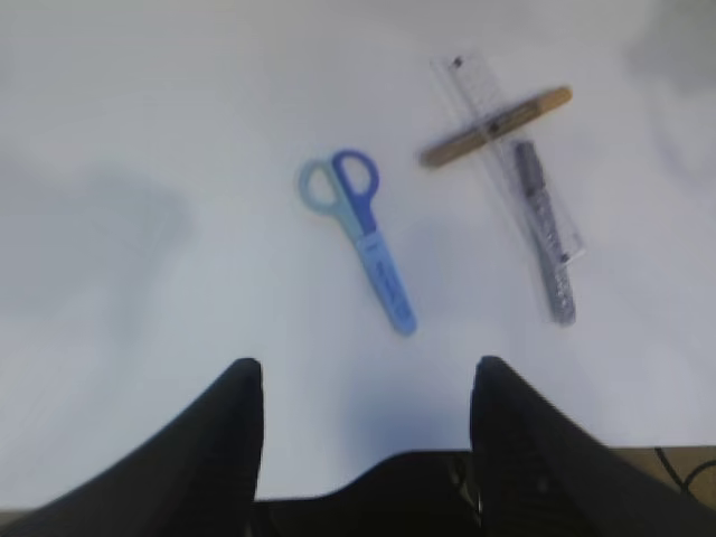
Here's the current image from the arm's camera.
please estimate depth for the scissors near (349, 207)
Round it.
Estimated at 33 centimetres.
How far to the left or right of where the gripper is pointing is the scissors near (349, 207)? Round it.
For the scissors near (349, 207): 1 centimetre left.
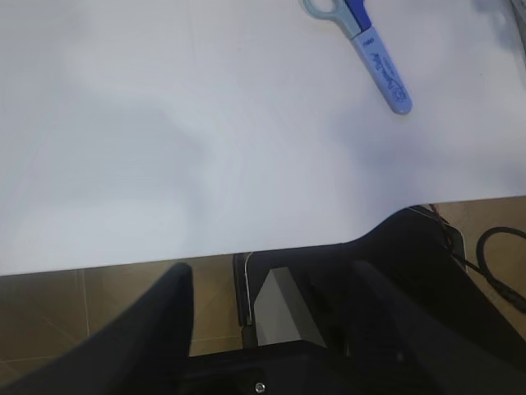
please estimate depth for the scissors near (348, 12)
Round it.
Estimated at 30 centimetres.
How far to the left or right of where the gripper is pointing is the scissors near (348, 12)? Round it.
For the scissors near (348, 12): 6 centimetres right.
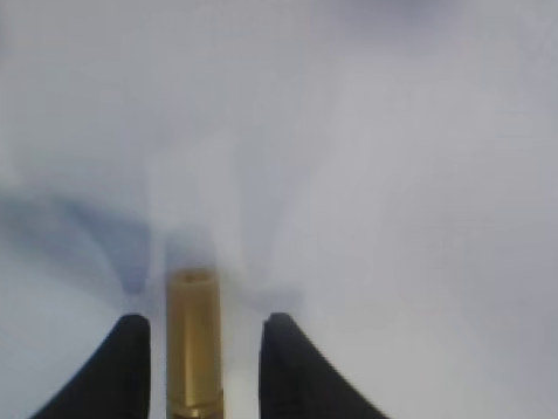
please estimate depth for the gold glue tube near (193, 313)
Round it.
Estimated at 13 centimetres.
